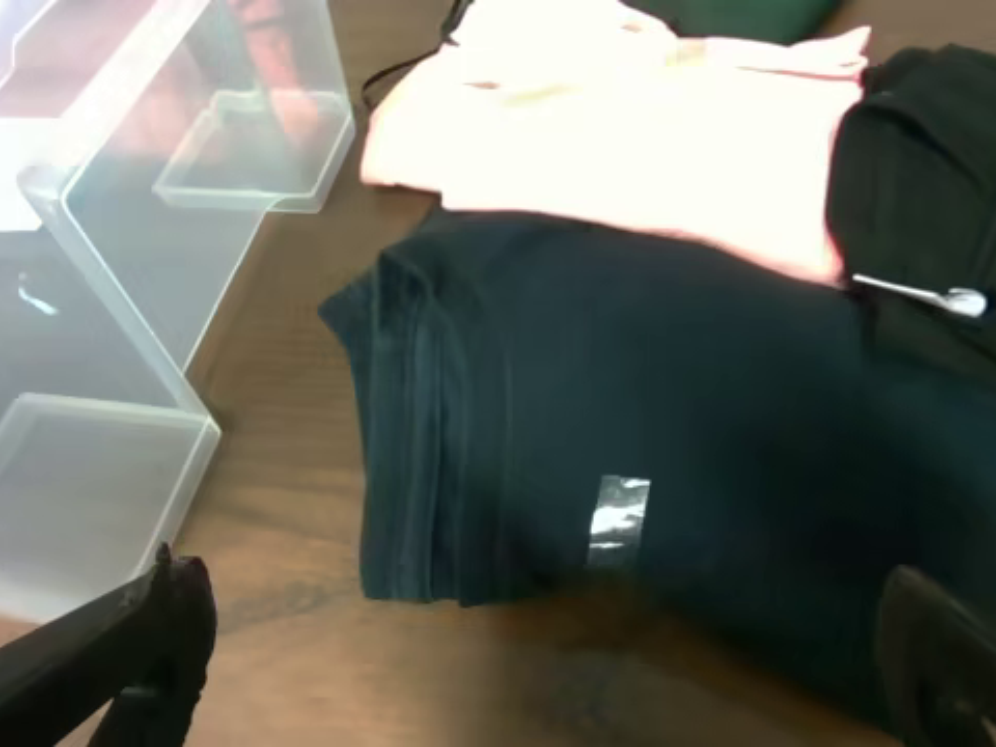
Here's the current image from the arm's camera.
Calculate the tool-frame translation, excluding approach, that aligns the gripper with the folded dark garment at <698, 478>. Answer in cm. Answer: right 3.8 cm, down 2.2 cm
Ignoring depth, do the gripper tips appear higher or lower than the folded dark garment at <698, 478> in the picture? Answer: lower
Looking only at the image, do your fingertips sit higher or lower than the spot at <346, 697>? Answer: higher
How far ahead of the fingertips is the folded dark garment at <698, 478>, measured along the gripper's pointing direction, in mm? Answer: 69 mm
